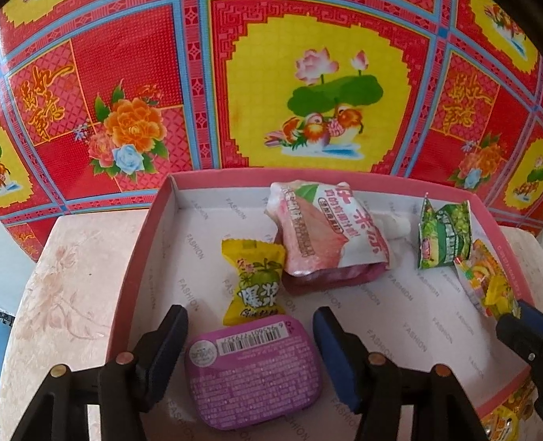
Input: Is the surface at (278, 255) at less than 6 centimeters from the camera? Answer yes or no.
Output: no
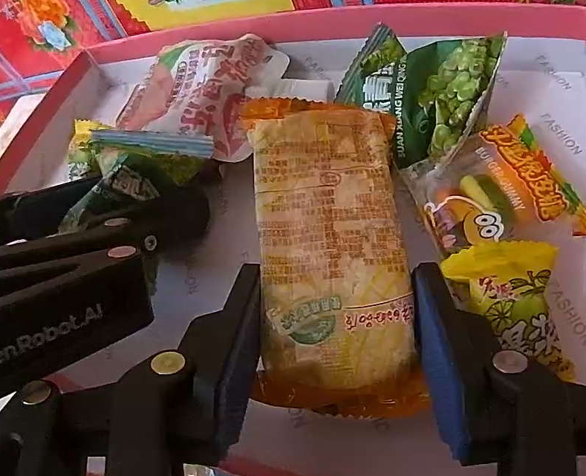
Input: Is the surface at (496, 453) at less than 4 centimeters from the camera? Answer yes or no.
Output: no
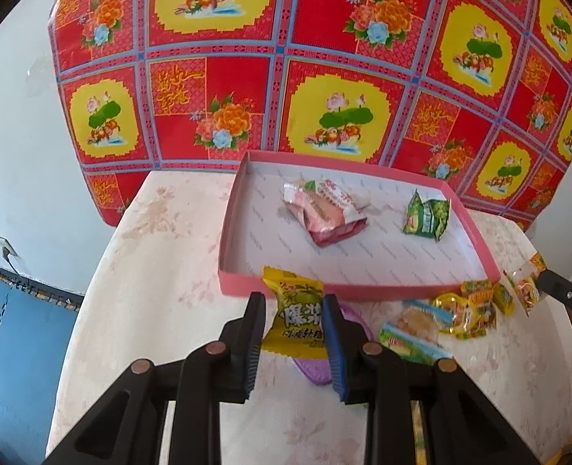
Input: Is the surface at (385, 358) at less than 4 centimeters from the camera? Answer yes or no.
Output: no
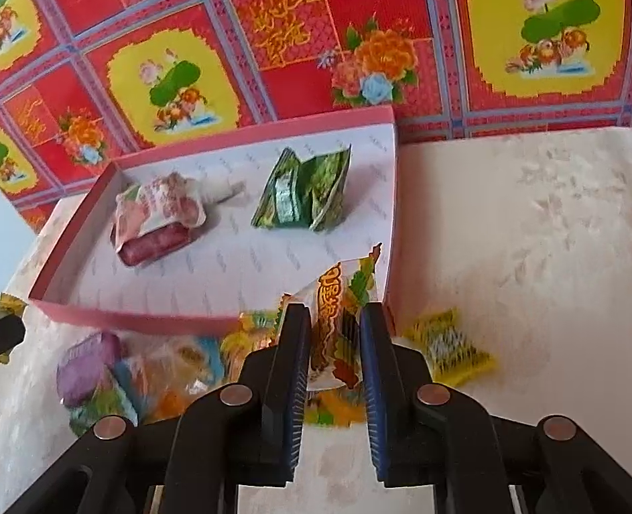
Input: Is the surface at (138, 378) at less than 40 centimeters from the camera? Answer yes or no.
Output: yes
